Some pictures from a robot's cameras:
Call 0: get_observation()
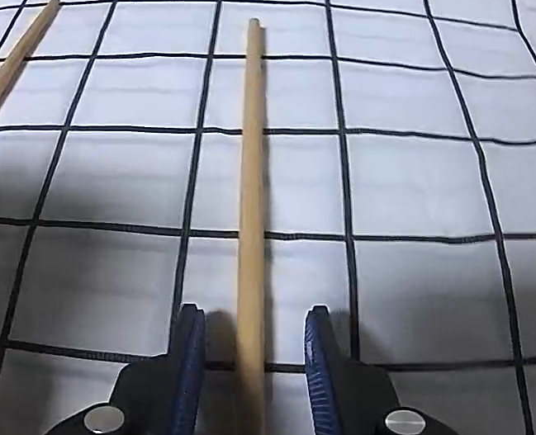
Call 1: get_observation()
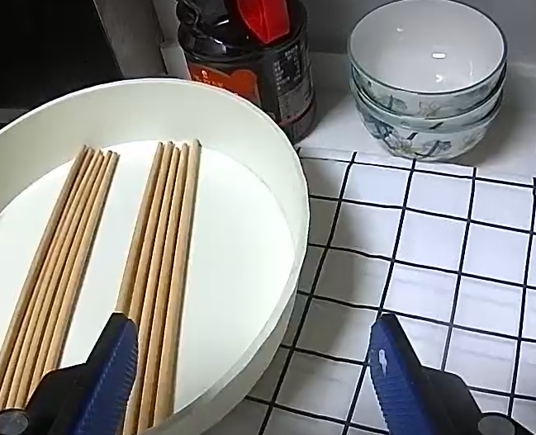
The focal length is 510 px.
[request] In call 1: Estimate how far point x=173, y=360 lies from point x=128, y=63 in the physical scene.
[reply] About 28.5 cm.
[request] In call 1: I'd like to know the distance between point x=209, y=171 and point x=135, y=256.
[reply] About 8.7 cm.
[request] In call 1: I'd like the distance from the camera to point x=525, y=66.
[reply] About 39.3 cm.
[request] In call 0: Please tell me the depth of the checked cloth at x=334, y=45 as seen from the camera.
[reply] About 19.3 cm.
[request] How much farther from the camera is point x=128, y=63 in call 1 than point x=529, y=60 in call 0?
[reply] 24.8 cm.
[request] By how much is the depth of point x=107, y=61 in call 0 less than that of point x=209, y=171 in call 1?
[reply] 19.7 cm.
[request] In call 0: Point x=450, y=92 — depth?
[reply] About 18.0 cm.
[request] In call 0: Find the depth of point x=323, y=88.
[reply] About 17.8 cm.
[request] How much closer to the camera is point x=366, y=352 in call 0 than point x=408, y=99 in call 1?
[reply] 19.0 cm.
